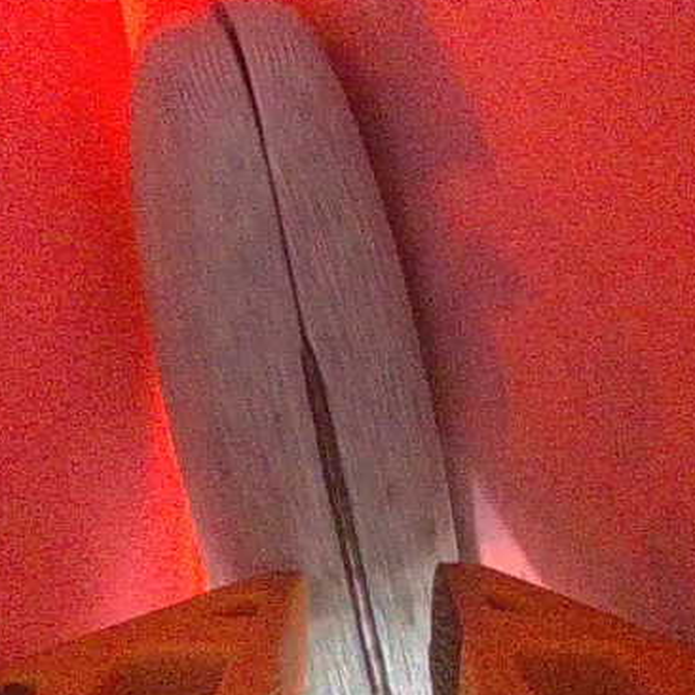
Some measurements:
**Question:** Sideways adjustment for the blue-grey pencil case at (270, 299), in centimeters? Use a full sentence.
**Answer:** The side-to-side move that centers the gripper on the blue-grey pencil case at (270, 299) is 1.3 centimeters left.

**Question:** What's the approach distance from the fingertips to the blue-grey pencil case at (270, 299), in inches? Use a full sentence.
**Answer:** Ignoring sideways offset, the blue-grey pencil case at (270, 299) is ahead of the fingertips along the gripper's pointing direction by 0.4 inches.

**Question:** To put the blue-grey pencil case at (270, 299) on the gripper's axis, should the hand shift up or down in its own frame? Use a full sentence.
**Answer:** In the gripper's frame, pointing straight at the blue-grey pencil case at (270, 299) requires the gripper to move up.

